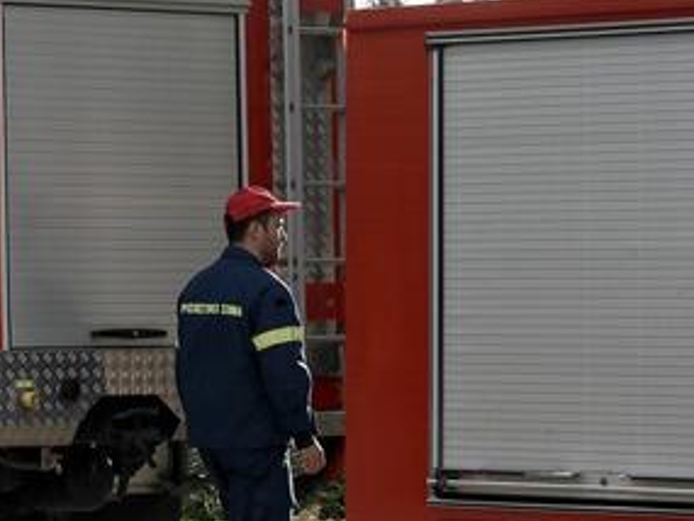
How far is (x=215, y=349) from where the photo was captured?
10.9 metres

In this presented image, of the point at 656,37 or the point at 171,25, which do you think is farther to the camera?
the point at 171,25

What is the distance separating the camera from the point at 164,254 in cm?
1211

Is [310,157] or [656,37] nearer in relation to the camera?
[656,37]

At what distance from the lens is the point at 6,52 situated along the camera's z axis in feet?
38.2

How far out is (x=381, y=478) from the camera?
10.2m

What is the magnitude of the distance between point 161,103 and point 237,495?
1.91 meters

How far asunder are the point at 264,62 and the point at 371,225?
7.75ft

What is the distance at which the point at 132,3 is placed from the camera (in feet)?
39.4

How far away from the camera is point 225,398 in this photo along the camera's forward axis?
1090cm

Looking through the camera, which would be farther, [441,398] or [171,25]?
[171,25]

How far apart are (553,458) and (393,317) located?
0.76 meters

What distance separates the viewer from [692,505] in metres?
9.44

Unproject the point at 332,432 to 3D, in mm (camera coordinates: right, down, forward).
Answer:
(-61, 710, 12578)

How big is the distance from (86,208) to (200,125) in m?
0.65

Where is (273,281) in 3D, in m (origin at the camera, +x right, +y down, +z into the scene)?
(-0.26, 0.07, 10.94)

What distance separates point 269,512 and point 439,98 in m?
1.79

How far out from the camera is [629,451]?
377 inches

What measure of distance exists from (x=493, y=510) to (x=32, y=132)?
283cm

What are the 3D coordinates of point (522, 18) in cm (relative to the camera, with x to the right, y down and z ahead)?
(56, -78, 976)

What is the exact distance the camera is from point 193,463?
40.3 ft
